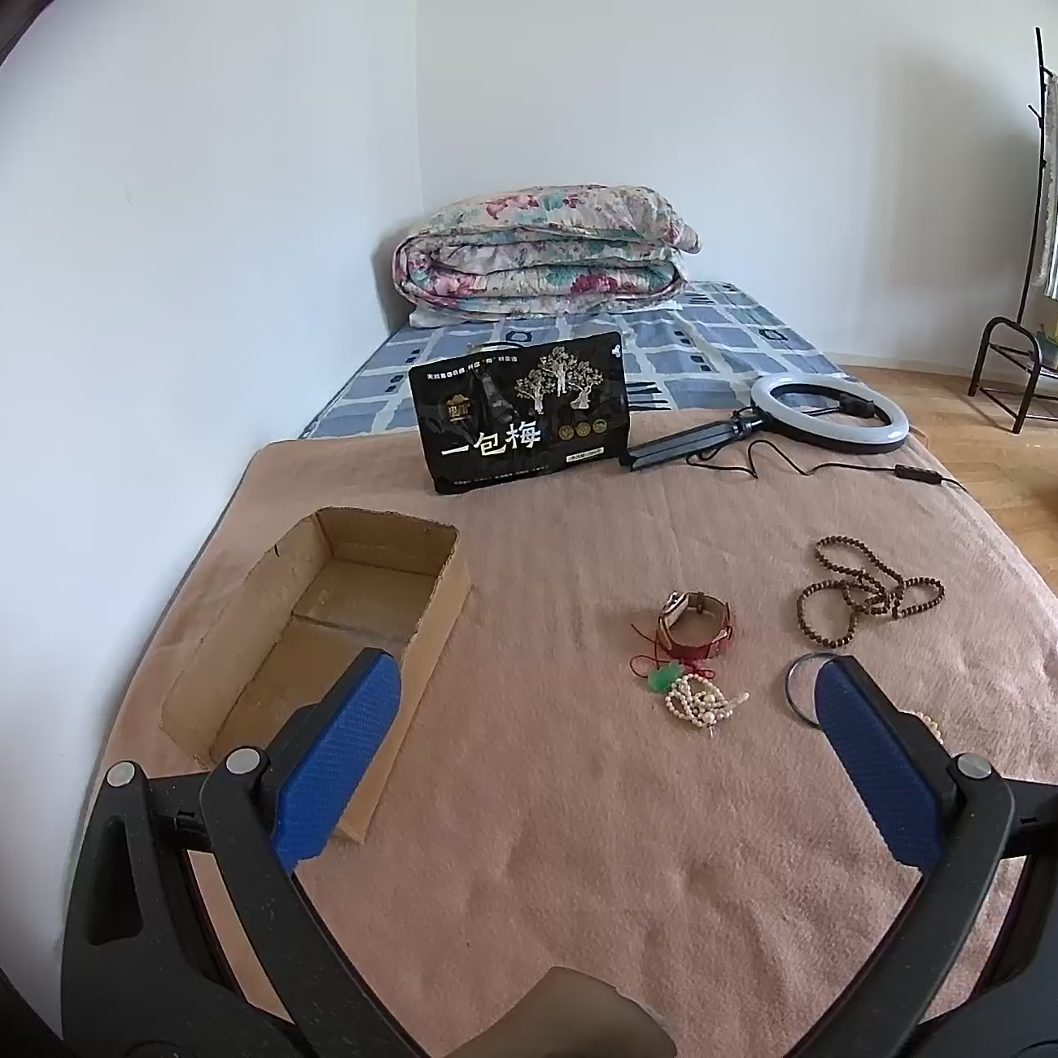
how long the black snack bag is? Approximately 231mm.
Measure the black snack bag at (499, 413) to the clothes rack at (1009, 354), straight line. Approximately 1985mm.
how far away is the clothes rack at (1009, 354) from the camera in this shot Approximately 1408mm.
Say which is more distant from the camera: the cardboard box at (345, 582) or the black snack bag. The black snack bag.
